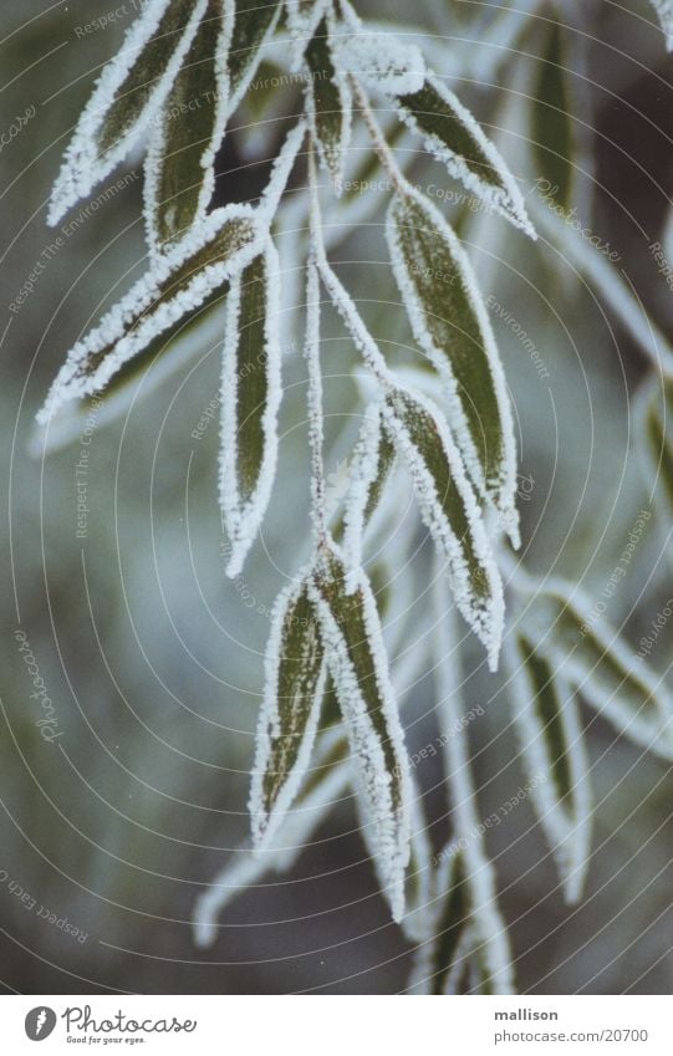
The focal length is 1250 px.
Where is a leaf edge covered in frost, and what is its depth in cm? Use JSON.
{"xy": [443, 357], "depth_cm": 19.3}
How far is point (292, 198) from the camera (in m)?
0.191
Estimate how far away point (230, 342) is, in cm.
19.1
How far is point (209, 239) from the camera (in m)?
0.190
